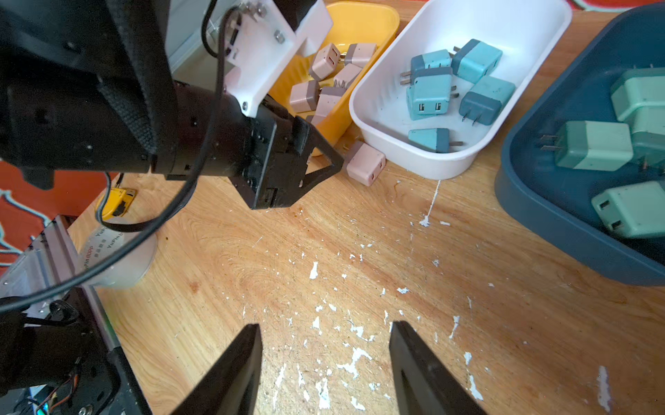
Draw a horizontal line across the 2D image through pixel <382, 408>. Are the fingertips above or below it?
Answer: above
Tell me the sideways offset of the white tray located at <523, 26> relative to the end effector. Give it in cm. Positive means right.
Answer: +25.8
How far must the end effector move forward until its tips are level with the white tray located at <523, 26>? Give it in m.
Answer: 0.309
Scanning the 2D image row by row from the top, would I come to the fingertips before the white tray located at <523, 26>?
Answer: no
